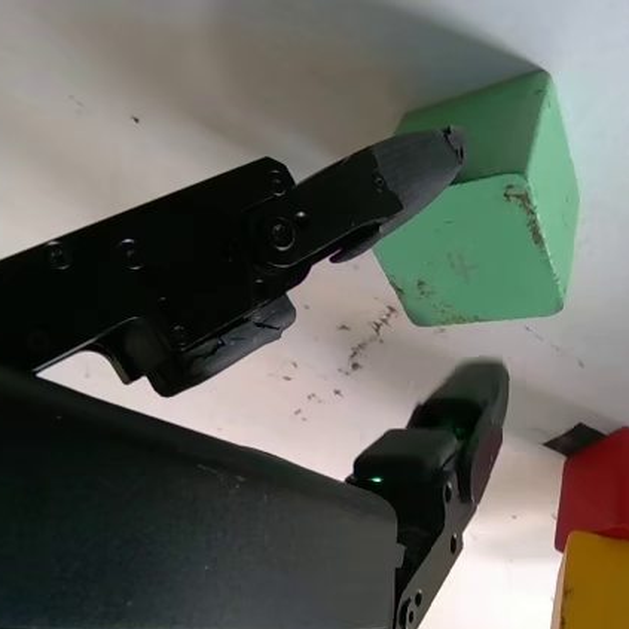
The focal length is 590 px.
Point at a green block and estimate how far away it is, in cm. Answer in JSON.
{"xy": [485, 223], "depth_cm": 14.1}
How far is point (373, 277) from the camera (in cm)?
24.0
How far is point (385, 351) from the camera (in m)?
0.276
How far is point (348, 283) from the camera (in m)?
0.248
